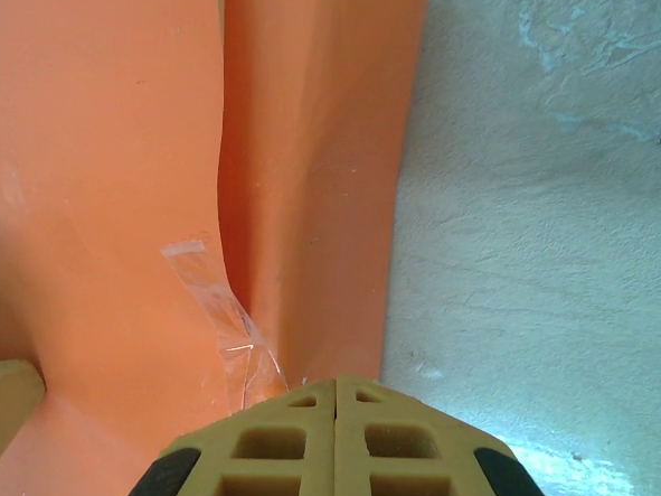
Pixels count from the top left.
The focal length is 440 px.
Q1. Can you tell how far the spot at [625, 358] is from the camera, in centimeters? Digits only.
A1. 13.0

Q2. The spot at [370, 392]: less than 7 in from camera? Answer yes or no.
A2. Yes

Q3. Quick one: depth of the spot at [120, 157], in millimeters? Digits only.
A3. 116

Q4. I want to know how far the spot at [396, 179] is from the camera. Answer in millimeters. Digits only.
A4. 149

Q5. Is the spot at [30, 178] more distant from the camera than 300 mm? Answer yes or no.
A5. No

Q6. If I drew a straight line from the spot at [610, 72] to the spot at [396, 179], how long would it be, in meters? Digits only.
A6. 0.068

